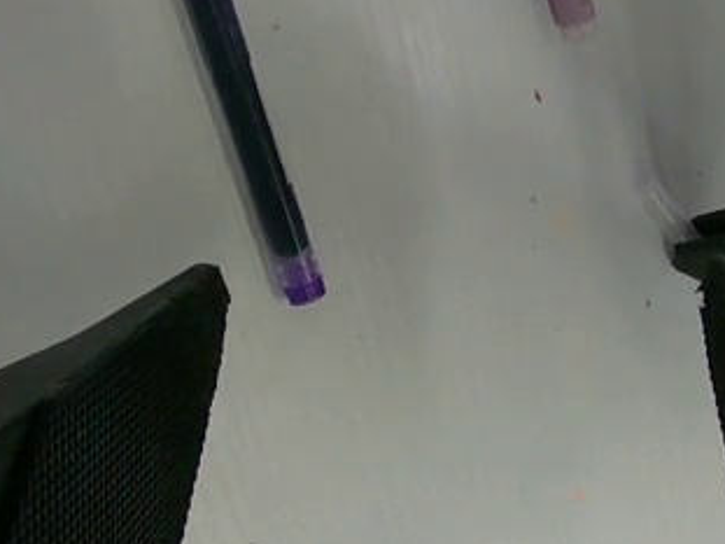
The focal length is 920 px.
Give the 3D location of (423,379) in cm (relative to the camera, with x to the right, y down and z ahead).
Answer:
(1.7, 2.8, 25.0)

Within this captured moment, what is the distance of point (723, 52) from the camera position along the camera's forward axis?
312mm

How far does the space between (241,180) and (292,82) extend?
2.7 centimetres

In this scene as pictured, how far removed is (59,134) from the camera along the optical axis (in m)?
0.193

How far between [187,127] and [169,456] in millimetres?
97

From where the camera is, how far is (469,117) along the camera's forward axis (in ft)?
0.822

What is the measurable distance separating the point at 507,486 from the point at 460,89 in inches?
4.54

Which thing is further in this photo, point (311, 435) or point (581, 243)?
point (581, 243)

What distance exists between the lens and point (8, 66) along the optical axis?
0.186m

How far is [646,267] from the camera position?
0.976ft

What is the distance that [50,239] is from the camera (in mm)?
195

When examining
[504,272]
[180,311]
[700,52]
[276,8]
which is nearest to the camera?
[180,311]

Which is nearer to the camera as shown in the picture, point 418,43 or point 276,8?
point 276,8

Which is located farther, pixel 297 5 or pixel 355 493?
pixel 355 493

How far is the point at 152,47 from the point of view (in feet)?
0.660

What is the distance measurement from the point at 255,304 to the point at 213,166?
0.111 feet

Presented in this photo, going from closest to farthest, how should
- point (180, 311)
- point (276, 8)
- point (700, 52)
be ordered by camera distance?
point (180, 311) → point (276, 8) → point (700, 52)

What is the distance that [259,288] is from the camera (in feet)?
0.726

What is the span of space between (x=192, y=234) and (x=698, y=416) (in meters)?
0.200

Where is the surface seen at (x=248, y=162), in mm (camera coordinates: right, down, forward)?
(-26, -25, 212)

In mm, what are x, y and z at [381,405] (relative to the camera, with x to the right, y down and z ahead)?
(5, 34, 244)

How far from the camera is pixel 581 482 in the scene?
28.8 cm

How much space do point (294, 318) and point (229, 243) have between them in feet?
0.083
